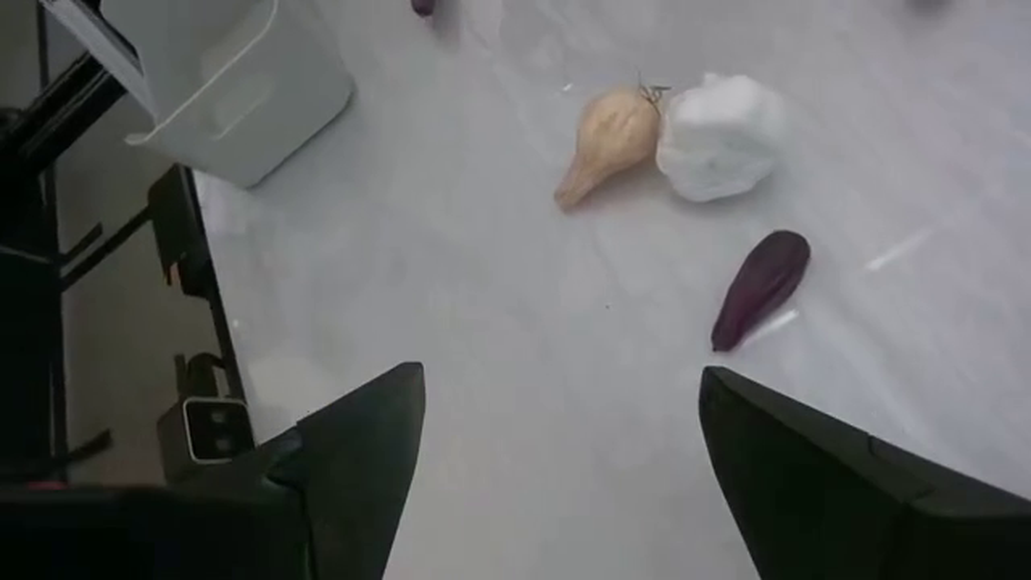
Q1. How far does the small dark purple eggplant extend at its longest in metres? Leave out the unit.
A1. 0.056

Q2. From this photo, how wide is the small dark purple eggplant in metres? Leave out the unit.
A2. 0.023

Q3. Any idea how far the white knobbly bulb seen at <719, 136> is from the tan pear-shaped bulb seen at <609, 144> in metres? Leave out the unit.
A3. 0.054

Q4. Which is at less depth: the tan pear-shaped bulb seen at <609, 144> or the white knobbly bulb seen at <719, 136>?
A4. white knobbly bulb

